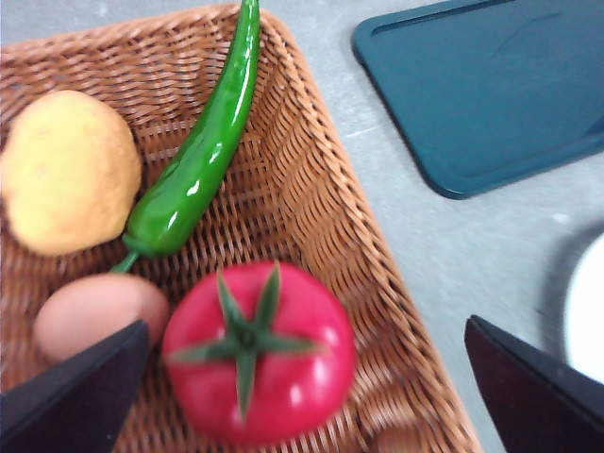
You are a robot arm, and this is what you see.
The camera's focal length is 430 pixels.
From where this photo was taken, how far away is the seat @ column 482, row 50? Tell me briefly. I can't see the seat here.
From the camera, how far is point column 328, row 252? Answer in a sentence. Point column 328, row 252 has a depth from the camera of 230 millimeters.
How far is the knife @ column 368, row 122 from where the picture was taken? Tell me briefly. This photo doesn't show any knife.
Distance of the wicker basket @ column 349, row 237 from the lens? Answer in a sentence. From the viewpoint of this photo, the wicker basket @ column 349, row 237 is 214 millimeters away.
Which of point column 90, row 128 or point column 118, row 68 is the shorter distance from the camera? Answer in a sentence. Out of point column 90, row 128 and point column 118, row 68, closest to the camera is point column 90, row 128.
